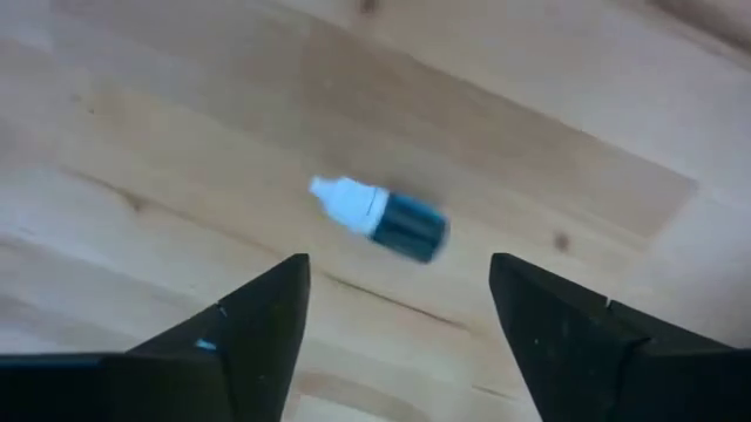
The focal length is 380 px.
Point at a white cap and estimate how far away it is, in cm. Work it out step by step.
Location: (350, 204)
Edges: (311, 181), (380, 216)
Span in pixels = √((380 - 311)² + (216 - 181)²) = 77 px
Real span ≈ 2.9 cm
Depth = focal length · real span / span in pixels = 380 · 2.9 / 77 = 14.3 cm
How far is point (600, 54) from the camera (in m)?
0.111
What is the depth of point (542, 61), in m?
0.113
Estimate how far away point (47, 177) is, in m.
0.151
